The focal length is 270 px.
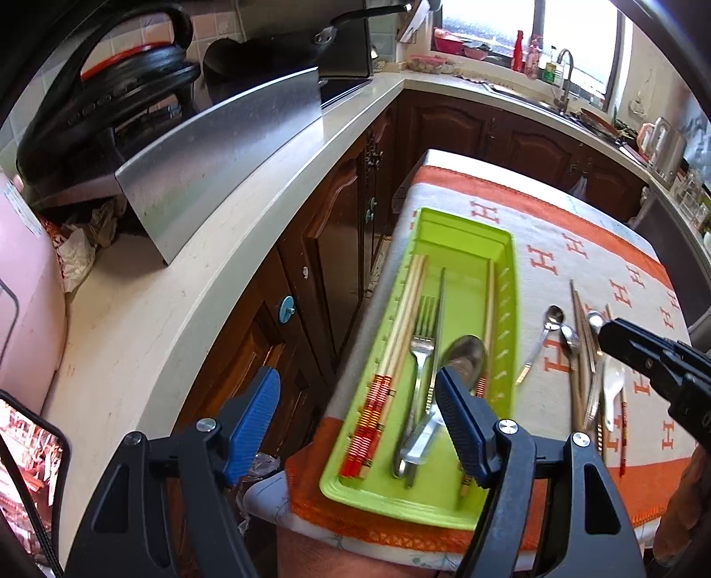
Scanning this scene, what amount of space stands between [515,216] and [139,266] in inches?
19.53

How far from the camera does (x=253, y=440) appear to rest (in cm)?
8.2

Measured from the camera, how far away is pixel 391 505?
15.6 centimetres

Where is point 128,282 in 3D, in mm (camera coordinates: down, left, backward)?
(-17, 192, -175)

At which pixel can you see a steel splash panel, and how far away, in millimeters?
[222,155], 206 millimeters

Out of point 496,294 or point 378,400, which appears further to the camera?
point 496,294

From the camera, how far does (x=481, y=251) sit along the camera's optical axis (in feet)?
1.003

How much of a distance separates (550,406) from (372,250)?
767 millimetres

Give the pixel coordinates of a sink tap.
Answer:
(568, 80)

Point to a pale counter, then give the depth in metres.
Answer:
(178,311), 0.157 metres

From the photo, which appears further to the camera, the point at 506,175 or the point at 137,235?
the point at 506,175

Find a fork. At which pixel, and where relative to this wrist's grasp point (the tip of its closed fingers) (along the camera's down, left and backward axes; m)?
(422, 337), offset (-0.002, -0.064, -0.118)

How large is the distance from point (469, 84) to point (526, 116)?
276 mm

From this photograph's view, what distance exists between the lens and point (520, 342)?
0.247 meters

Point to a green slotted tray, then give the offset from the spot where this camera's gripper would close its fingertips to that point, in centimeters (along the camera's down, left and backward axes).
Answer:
[502, 249], offset (-9.8, -17.9, -16.0)

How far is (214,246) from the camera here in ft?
0.631

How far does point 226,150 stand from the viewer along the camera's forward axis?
209mm

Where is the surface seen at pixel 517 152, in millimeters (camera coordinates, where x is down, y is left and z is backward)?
(-539, -593, -752)

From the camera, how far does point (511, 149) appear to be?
2.466 feet

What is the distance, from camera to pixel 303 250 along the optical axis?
1.223 feet

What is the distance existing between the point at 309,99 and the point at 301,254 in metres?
0.237

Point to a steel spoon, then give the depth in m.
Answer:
(466, 351), 0.223 m

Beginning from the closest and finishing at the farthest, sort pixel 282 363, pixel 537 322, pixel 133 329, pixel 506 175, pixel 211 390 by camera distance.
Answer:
pixel 133 329 → pixel 211 390 → pixel 537 322 → pixel 282 363 → pixel 506 175
